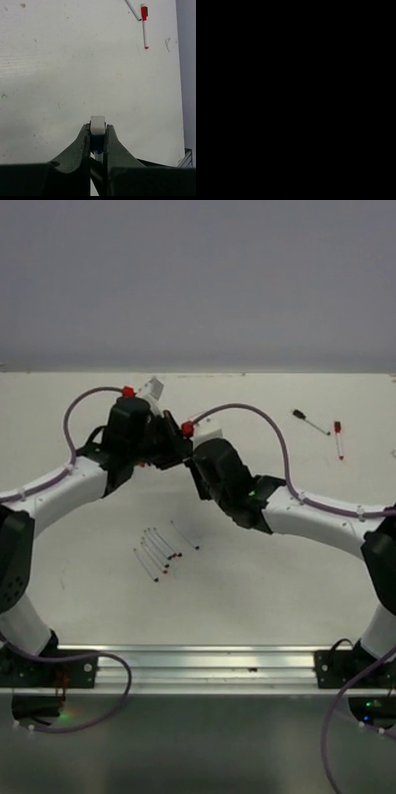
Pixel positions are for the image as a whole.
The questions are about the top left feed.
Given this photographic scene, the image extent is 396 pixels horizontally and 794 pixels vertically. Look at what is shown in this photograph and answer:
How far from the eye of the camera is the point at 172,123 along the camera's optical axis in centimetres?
58.8

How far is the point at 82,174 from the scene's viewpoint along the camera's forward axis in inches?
3.29

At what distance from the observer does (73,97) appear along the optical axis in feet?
1.002

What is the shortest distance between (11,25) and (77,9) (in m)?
0.120

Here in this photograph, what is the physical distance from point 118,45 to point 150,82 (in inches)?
6.20

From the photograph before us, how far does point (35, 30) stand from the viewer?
25.7 centimetres

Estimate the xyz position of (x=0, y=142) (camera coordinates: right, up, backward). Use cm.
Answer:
(-12.4, -5.7, -23.0)

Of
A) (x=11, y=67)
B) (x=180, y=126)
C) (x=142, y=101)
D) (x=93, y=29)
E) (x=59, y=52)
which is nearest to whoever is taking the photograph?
(x=11, y=67)

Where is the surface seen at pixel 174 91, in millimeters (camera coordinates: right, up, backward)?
(267, 24, -589)

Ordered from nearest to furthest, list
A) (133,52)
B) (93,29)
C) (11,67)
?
(11,67)
(93,29)
(133,52)

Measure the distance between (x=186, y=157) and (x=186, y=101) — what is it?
229 millimetres

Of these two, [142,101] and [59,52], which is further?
[142,101]

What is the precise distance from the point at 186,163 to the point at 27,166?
0.780m

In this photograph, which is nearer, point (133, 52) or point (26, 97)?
point (26, 97)

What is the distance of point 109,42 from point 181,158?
1.780ft

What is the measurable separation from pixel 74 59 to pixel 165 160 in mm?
458

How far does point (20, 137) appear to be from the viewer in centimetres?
24.6

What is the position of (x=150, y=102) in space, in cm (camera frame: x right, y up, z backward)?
(14.7, -1.2, -48.0)

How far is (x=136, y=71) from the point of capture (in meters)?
0.428

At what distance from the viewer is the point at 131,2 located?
40.1 cm

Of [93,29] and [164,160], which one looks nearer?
[93,29]

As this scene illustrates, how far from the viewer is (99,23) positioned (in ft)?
1.121

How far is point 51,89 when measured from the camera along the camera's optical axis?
276 mm
